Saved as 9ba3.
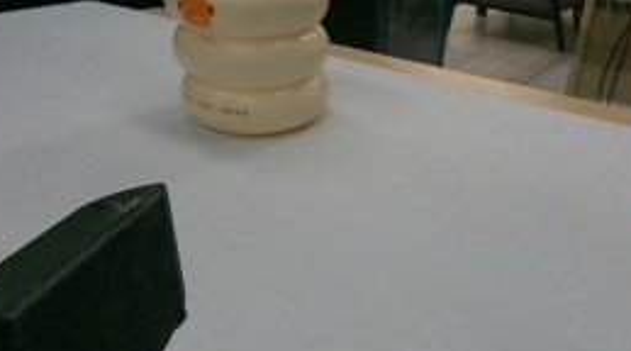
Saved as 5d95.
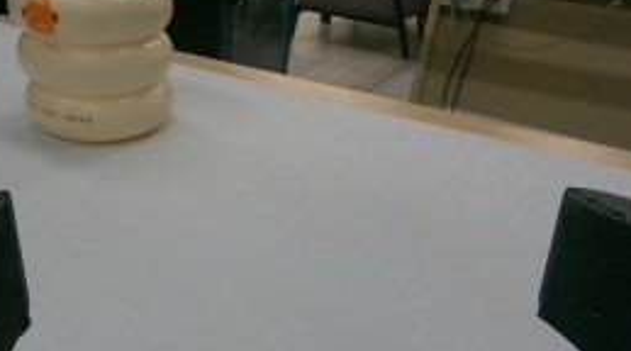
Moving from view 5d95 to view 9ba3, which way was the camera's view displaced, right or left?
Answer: left
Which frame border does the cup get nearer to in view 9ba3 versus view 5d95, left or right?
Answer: right
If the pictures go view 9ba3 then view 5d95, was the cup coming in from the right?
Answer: yes
